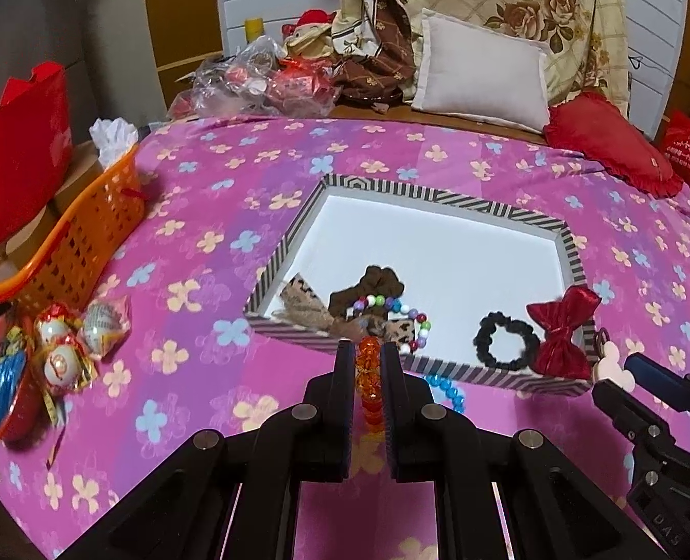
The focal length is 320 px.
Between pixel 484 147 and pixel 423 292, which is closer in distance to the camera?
pixel 423 292

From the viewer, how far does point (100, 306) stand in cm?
27.4

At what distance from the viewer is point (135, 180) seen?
38.7cm

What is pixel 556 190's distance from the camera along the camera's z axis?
44.5 cm

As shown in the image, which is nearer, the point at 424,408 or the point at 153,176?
the point at 424,408

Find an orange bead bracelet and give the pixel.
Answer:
(369,378)

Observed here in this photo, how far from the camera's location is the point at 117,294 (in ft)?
1.09

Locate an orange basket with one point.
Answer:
(76, 239)

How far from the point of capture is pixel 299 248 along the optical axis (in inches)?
14.32

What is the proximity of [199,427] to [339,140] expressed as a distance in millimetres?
519

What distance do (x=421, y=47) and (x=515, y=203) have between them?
2.152 feet

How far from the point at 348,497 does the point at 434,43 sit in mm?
1031

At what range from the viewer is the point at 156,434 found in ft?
0.75

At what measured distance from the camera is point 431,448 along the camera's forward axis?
2.59 inches

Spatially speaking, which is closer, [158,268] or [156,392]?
[156,392]

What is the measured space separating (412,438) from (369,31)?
0.97 meters

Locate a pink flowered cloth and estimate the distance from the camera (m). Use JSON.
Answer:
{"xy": [205, 270], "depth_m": 0.355}

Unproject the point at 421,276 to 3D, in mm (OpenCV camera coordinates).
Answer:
(81, -3, 331)

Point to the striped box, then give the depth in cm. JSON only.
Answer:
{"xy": [436, 198], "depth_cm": 37.9}

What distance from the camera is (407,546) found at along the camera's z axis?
169 millimetres

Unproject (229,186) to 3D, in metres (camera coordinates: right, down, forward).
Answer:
(-0.183, -0.146, 0.461)
